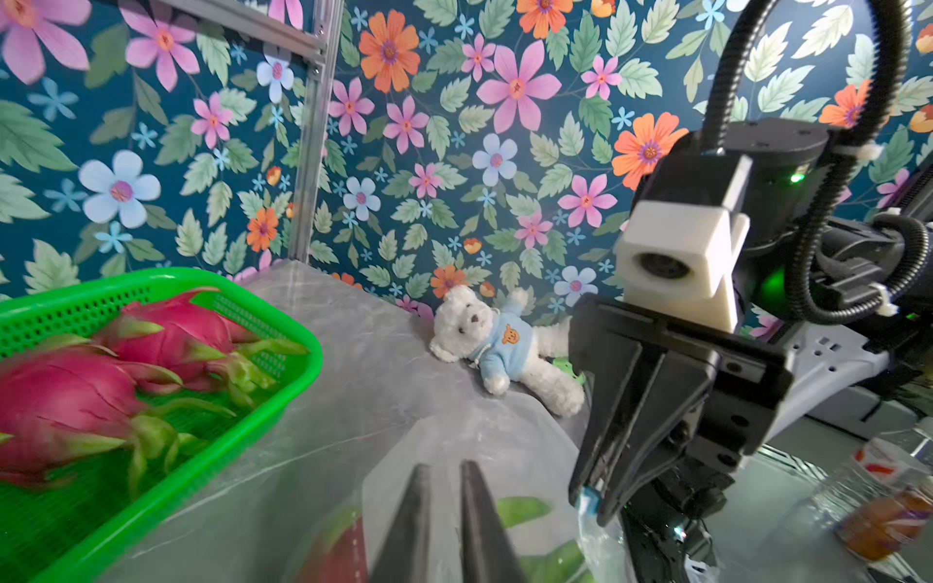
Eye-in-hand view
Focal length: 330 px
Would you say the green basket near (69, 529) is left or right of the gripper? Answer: Left, as far as I can tell.
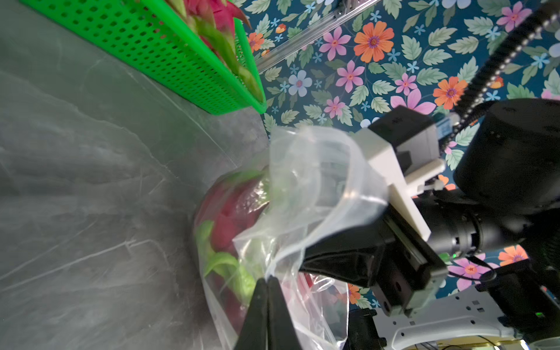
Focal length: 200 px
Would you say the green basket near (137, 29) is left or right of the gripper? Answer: Left, as far as I can tell.
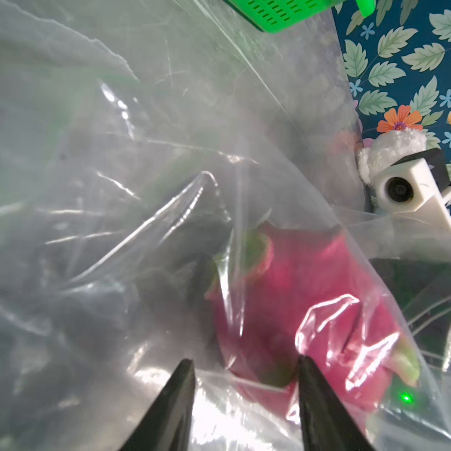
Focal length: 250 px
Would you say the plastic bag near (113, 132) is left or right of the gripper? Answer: Left, as far as I can tell.
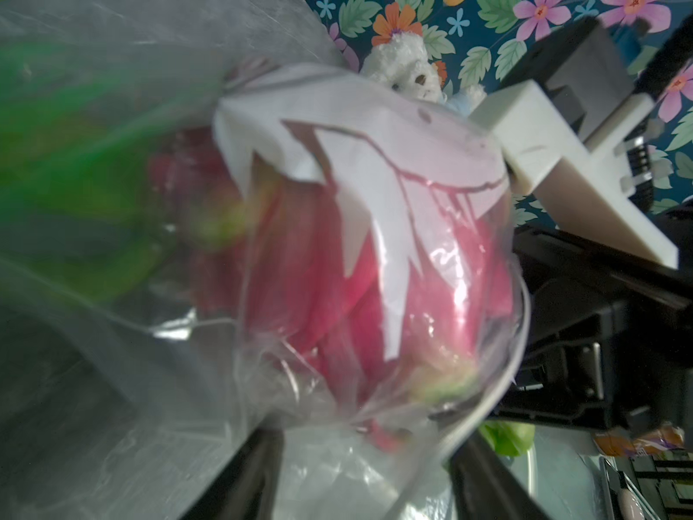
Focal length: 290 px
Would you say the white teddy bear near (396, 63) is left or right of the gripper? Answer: Right, as far as I can tell.
